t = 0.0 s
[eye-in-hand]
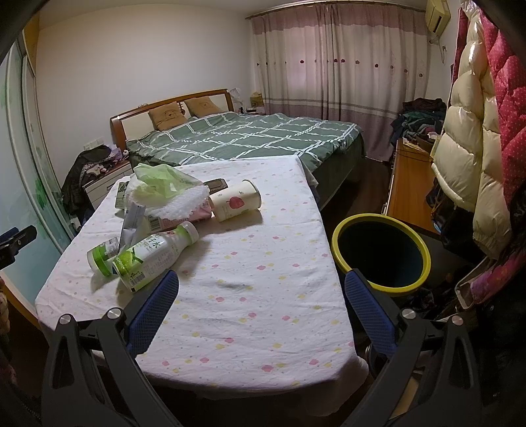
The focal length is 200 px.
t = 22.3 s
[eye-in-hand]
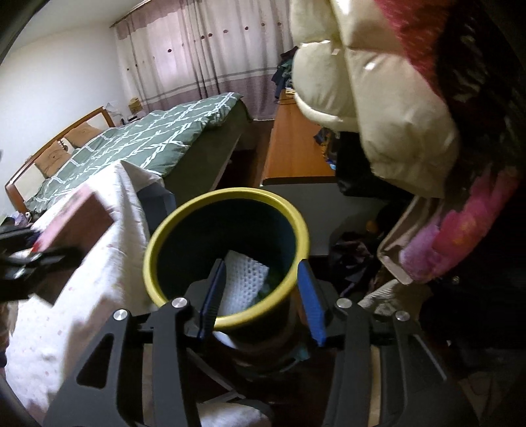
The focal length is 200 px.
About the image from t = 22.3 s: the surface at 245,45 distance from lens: 77.4 inches.
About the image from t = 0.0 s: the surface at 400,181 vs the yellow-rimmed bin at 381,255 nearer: The yellow-rimmed bin at 381,255.
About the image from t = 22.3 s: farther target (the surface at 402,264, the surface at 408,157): The surface at 402,264.
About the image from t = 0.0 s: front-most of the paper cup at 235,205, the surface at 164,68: The paper cup at 235,205.
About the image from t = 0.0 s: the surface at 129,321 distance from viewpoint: 2.4 inches.
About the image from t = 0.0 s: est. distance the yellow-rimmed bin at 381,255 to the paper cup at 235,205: 15.5 inches.
